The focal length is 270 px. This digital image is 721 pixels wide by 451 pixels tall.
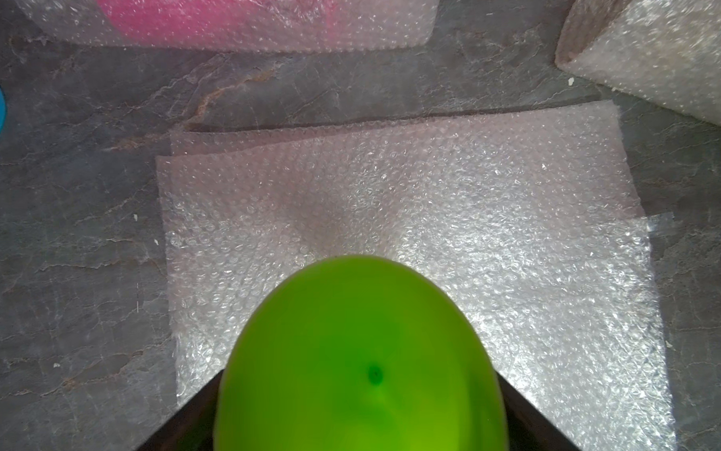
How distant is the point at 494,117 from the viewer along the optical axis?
252mm

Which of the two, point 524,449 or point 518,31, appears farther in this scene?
point 518,31

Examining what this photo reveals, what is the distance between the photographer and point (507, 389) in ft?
0.265

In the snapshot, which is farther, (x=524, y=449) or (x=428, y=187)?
(x=428, y=187)

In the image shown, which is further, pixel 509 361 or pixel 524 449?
pixel 509 361

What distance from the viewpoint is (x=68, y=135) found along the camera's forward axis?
0.245 m

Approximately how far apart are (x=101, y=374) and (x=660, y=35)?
52.5 cm

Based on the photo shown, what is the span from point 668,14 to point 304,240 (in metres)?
0.311

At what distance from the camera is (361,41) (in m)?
0.222

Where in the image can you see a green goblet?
[360, 364]

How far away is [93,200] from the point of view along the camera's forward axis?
243mm

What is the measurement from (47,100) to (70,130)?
35mm

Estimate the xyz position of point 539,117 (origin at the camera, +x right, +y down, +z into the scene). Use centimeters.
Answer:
(16.7, -9.4, 25.5)

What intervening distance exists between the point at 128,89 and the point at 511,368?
42.8 cm

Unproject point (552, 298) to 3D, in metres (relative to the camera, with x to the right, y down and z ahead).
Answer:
(0.174, 0.062, 0.246)

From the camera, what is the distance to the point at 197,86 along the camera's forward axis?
0.821 ft

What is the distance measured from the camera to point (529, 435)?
0.067 metres

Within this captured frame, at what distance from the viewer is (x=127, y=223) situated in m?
0.243
